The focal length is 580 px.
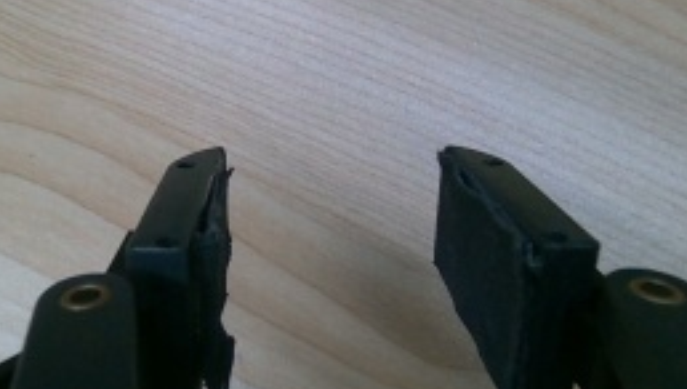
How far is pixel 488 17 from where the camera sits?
0.150 meters

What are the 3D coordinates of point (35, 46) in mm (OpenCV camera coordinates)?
(-86, -41, 152)

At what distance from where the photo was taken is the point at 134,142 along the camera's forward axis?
0.473 feet

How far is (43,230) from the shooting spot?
13.9 centimetres

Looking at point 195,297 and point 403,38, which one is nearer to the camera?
point 195,297

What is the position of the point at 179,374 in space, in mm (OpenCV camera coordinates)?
(-21, 23, 73)

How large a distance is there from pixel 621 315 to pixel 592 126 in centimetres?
8.5

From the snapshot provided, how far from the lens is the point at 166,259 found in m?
0.070

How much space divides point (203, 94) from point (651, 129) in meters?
0.108

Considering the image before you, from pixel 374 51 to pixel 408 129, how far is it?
2.3 cm

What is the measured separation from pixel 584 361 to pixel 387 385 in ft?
0.206

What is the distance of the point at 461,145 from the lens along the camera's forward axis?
0.142 m

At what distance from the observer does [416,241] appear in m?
0.137

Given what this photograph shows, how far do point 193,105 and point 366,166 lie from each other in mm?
47

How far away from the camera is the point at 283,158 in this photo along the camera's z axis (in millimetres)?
142

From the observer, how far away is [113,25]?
0.500ft

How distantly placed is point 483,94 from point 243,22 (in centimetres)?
6.5

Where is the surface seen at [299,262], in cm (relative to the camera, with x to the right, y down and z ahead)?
(-1.1, 1.6, 13.7)

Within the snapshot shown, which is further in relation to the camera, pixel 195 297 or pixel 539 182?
pixel 539 182

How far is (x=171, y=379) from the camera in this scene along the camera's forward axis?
74 mm

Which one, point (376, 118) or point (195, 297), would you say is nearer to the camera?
point (195, 297)
